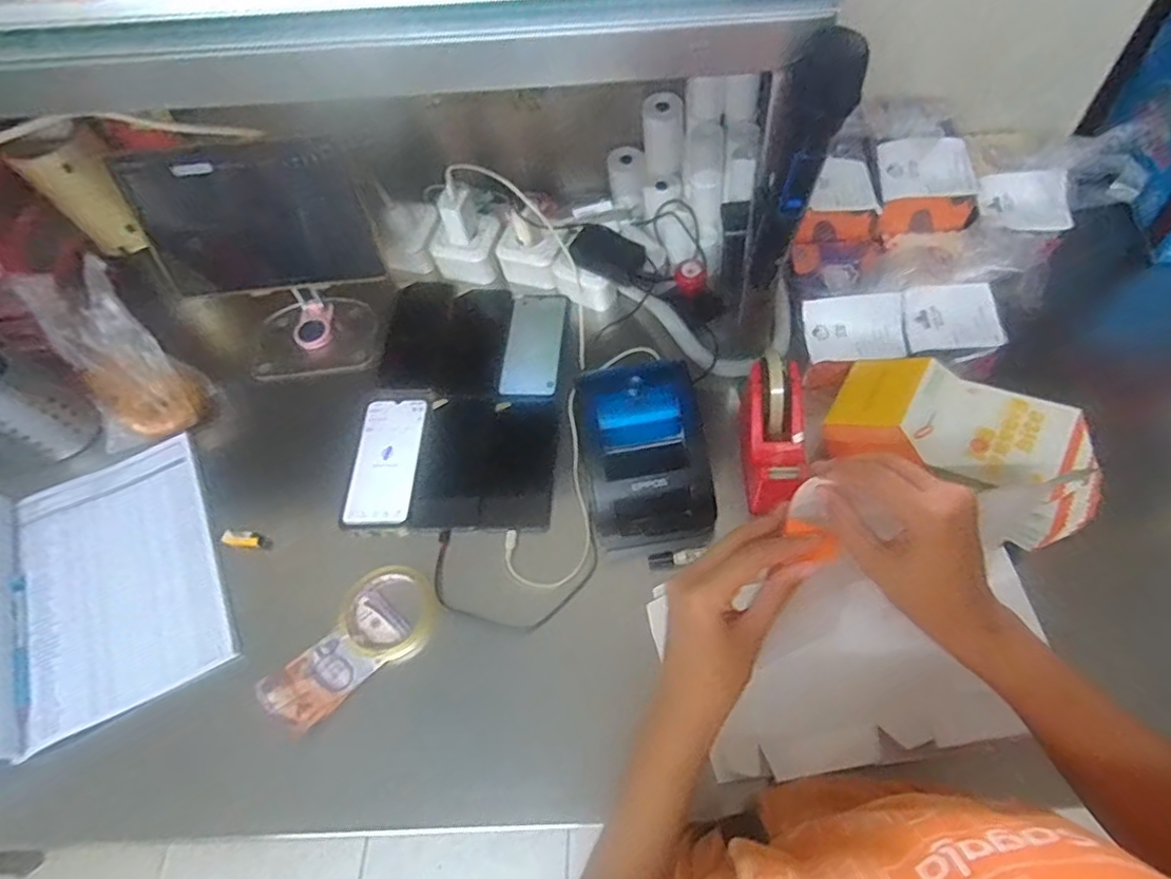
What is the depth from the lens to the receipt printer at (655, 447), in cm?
67.4
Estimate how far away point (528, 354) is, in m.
0.80
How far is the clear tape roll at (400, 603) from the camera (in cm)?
66.9
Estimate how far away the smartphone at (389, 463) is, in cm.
73.8
